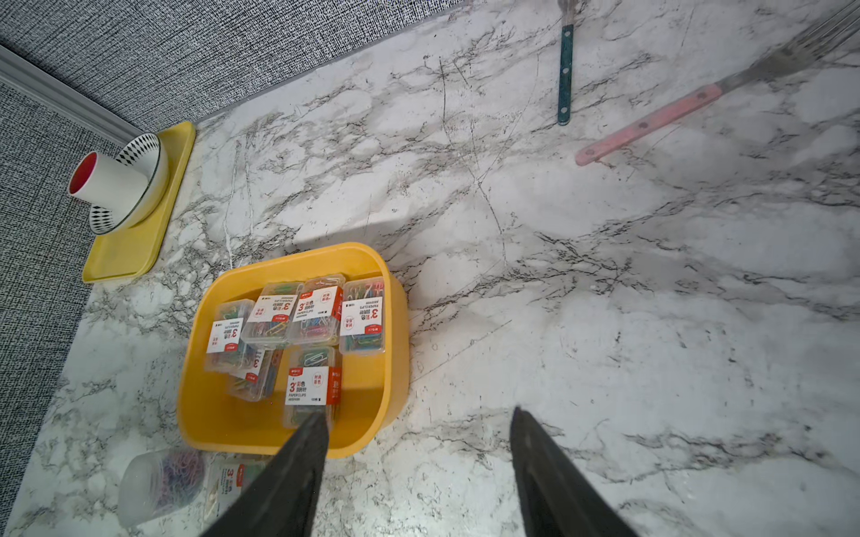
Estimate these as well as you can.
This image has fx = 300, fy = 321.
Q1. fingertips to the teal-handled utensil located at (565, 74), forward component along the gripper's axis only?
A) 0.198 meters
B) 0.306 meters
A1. B

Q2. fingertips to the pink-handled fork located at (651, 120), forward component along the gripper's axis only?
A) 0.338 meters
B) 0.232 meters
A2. B

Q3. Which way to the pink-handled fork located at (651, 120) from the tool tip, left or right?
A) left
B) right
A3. B

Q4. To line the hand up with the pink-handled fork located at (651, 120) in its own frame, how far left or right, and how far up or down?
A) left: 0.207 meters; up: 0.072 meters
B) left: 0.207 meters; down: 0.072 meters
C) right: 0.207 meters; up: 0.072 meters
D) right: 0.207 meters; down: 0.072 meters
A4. C

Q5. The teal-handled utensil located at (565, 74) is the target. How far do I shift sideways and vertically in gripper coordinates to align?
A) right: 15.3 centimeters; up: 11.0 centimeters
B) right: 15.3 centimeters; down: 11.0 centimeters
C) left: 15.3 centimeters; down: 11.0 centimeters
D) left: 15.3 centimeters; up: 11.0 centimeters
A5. A

